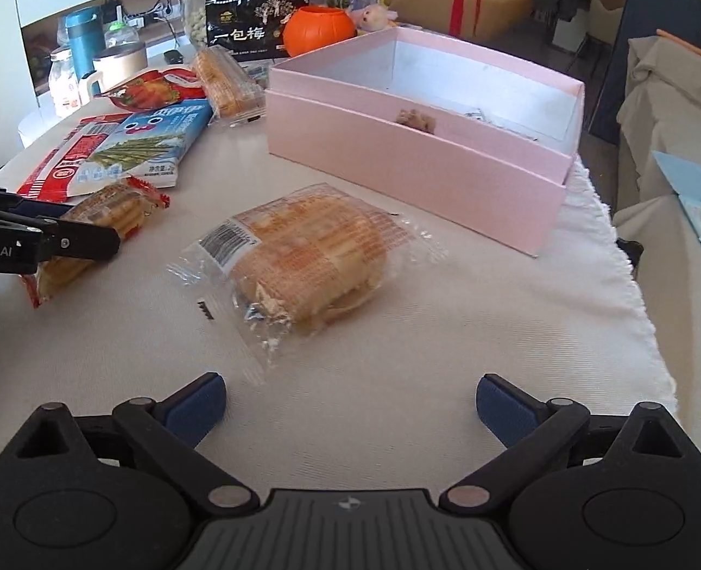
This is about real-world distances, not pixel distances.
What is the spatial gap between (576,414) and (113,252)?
222 millimetres

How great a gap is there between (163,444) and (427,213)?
0.207 meters

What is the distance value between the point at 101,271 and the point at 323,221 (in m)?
0.130

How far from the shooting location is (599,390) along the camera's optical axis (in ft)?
0.514

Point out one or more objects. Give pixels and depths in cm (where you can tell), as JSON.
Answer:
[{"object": "clear-wrapped bread bun", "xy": [309, 258]}, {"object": "white cloth", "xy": [453, 339], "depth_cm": 17.9}]

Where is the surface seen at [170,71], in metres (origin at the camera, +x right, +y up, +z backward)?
(-0.200, 0.237, -0.373)

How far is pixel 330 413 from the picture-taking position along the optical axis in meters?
0.152

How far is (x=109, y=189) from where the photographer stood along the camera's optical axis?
0.211 m

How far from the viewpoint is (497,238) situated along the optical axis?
227 millimetres

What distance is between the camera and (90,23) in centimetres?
45.4

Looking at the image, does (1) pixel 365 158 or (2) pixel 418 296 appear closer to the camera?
(2) pixel 418 296

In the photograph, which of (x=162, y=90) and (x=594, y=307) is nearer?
(x=594, y=307)

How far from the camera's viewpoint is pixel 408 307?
7.53 inches

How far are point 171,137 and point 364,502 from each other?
29.1 centimetres

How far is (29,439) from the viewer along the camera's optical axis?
0.061m

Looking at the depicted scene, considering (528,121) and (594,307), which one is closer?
(594,307)

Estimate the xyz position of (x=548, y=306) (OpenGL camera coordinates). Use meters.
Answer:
(0.103, -0.011, -0.194)

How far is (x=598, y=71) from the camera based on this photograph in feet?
8.431
